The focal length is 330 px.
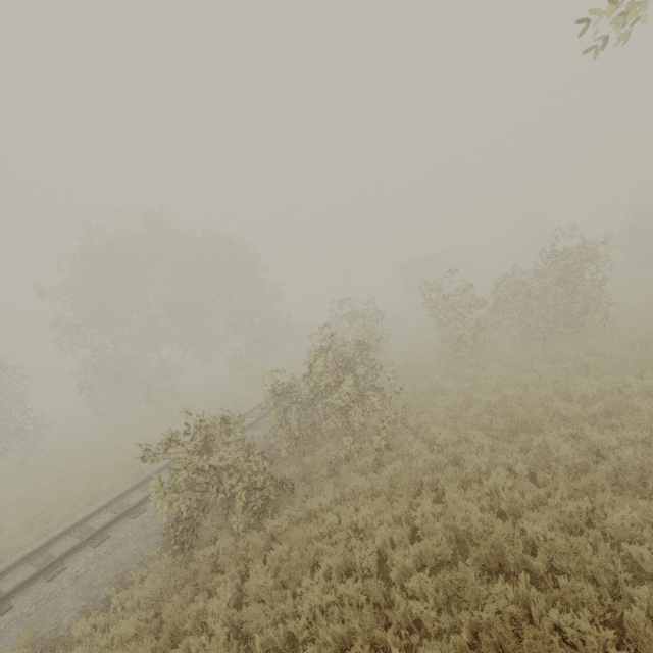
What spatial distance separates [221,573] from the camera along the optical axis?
746cm

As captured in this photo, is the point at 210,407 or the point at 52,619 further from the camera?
the point at 210,407

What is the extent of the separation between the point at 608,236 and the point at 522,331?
5.32 meters

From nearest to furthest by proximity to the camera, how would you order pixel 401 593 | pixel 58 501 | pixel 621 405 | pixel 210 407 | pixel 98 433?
pixel 401 593, pixel 621 405, pixel 58 501, pixel 210 407, pixel 98 433

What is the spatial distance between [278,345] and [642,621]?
25123mm

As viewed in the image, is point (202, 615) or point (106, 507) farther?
point (106, 507)

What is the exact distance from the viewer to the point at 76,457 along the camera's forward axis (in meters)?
19.0

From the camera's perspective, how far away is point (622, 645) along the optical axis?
163 inches

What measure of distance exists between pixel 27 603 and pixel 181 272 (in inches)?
829

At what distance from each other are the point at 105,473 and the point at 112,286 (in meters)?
13.3

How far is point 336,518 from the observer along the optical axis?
734cm

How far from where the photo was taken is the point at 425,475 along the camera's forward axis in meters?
8.38

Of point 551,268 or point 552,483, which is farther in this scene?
point 551,268

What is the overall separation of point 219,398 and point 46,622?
51.3 feet

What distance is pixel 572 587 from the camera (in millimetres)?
4809

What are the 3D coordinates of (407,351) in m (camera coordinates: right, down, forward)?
(4.84, 1.49, 19.50)

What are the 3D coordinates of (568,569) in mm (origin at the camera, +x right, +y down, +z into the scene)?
(3812, 3828, 5137)

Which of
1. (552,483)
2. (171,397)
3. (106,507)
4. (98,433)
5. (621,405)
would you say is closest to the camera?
(552,483)

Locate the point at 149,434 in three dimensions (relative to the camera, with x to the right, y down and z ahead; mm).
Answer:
(-10734, 6527, 19797)

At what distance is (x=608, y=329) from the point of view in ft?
43.8

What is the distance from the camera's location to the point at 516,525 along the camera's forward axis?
5812 millimetres
